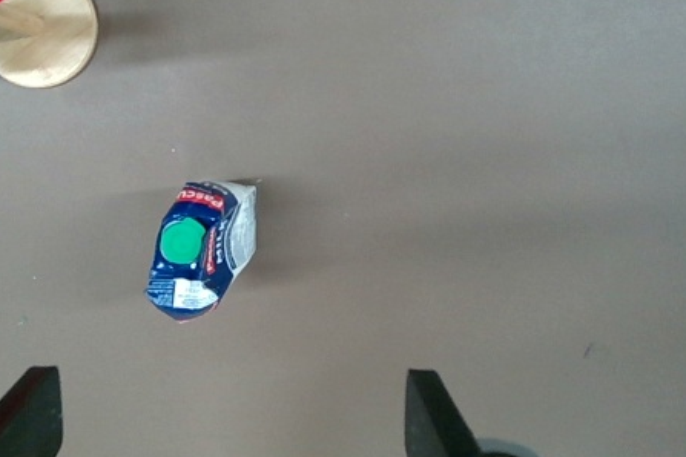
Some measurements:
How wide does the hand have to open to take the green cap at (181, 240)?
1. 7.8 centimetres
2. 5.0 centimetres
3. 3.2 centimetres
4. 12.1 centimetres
3
